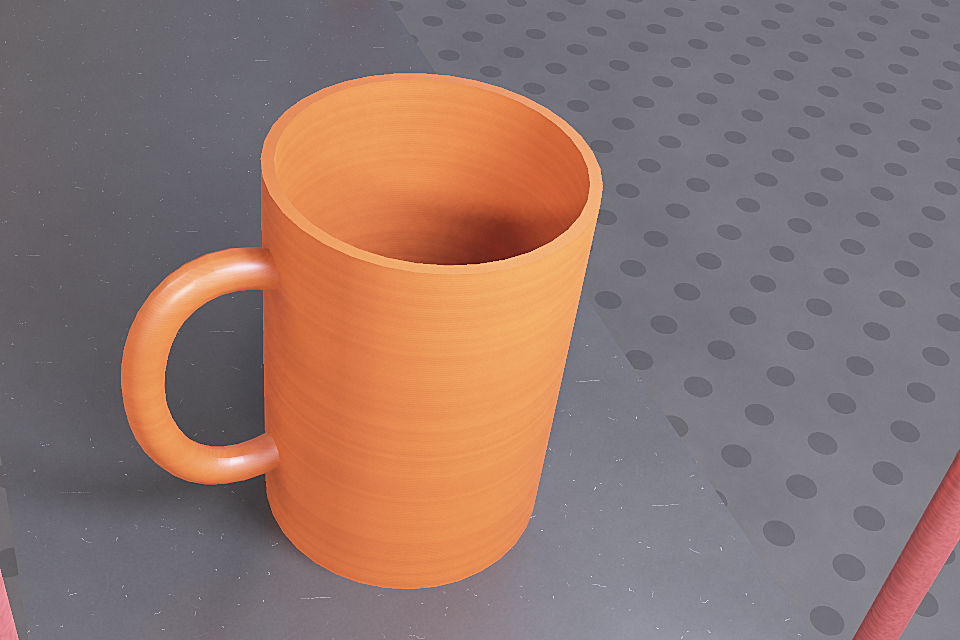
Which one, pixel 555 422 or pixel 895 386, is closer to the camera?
pixel 555 422

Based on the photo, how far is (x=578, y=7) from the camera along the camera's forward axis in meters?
1.203

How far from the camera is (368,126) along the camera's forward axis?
1.028 feet

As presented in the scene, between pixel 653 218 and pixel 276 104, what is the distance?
51.2 centimetres

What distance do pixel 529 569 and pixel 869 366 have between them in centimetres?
58.1

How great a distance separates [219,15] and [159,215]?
5.79 inches

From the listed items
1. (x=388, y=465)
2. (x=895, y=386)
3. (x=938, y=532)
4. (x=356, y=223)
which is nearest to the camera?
(x=938, y=532)

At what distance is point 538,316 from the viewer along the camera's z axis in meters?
0.274

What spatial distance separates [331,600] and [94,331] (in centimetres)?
12.7

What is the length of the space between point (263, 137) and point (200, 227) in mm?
61

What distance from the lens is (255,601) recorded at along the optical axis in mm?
320

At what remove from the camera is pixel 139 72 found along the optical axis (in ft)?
1.643

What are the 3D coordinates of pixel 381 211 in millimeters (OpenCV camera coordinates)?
(-27, -30, 334)

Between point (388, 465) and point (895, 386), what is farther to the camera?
point (895, 386)

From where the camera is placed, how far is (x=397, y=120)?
1.035 feet

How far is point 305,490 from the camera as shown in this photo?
314mm

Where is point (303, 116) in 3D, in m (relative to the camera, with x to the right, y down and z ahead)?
(-0.043, -0.049, 0.294)

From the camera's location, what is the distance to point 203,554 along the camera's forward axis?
0.329 metres

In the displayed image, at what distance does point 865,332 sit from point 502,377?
0.661 m

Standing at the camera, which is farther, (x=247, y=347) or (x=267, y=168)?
(x=247, y=347)

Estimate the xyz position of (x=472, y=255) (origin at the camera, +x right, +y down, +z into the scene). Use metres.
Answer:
(-0.002, -0.018, 0.344)

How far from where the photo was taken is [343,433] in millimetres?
290

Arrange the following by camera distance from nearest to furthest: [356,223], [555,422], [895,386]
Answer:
[356,223]
[555,422]
[895,386]
